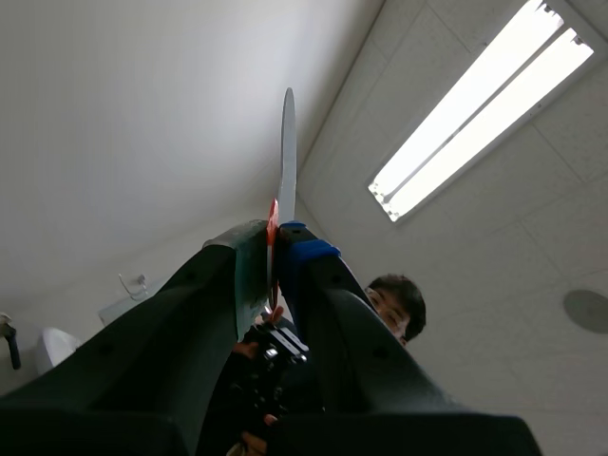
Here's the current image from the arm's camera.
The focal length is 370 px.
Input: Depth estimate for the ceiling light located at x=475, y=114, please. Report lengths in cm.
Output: 133.4 centimetres
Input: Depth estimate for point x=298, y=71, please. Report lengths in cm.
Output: 157.9 centimetres
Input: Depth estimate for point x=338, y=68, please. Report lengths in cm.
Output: 171.9 centimetres
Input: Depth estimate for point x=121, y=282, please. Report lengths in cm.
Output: 218.3 centimetres
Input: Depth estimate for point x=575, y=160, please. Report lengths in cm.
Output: 114.5 centimetres
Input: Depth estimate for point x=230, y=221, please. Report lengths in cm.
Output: 248.0 centimetres
